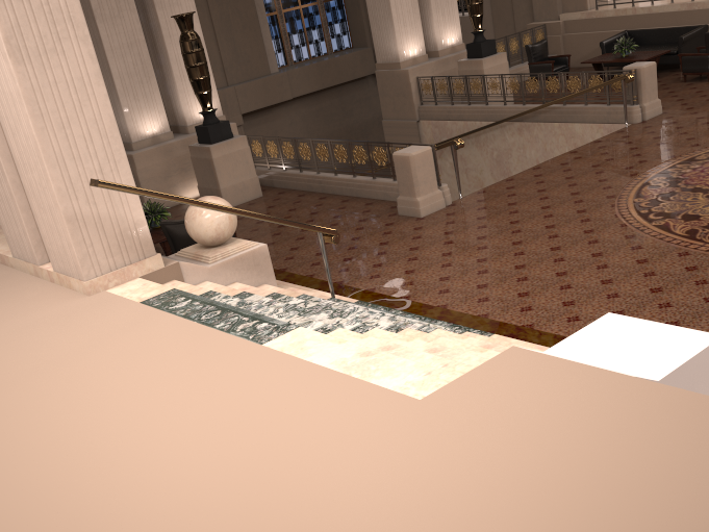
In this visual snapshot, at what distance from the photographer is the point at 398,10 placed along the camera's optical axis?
18052 millimetres

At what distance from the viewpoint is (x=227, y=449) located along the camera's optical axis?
190 inches

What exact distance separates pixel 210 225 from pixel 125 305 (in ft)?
5.17

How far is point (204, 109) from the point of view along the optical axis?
46.8 feet

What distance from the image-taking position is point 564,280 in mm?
8839

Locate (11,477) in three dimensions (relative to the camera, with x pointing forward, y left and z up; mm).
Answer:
(5010, 1883, -1161)

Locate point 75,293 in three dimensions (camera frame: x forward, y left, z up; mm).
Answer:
(8141, 2432, -247)

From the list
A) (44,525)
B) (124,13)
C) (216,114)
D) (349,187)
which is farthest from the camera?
(216,114)

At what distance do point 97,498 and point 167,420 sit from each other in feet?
2.62

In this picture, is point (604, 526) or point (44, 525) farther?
point (44, 525)

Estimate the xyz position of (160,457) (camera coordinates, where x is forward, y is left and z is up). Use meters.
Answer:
(4.89, 1.04, -1.03)

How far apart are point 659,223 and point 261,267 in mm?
4299

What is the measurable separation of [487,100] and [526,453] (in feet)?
43.8

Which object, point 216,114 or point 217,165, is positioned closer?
point 217,165

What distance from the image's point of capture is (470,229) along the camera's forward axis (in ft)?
36.0

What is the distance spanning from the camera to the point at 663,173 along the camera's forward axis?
1166 cm

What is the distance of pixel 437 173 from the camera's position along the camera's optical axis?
474 inches

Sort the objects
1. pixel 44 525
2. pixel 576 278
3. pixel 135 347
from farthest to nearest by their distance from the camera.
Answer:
pixel 576 278 > pixel 135 347 > pixel 44 525

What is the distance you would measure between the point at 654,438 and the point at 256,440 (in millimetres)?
2049

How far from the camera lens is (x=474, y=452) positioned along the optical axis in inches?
169

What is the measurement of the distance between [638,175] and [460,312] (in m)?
4.43

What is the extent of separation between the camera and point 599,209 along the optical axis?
10728mm

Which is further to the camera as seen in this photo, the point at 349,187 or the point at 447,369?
the point at 349,187
